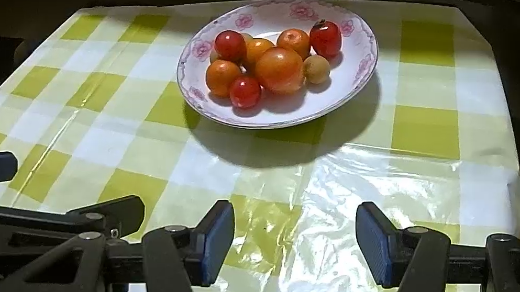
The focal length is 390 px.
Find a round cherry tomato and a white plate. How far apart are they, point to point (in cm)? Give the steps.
Round cherry tomato: pixel (245, 90), depth ≈ 32.0 cm
White plate: pixel (268, 17), depth ≈ 40.3 cm
Gap in the image plane ≈ 8.5 cm
Depth gap = 40.3 − 32.0 = 8.3 cm
Distance = √(gap in the image plane² + depth gap²) = √(8.5² + 8.3²) = 11.9 cm
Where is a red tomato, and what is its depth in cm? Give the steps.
Pixel: (327, 41)
Edge pixels: (310, 30), (341, 46)
Size in pixels = √((341 − 310)² + (46 − 30)²) = 35 px
Real size ≈ 3.1 cm
Depth = focal length × real size / size in pixels = 390 × 3.1 / 35 = 34.5 cm
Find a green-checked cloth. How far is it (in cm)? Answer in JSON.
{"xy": [94, 116], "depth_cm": 35.6}
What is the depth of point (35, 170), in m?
0.312
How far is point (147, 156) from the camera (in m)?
0.316
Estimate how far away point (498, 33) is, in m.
0.364
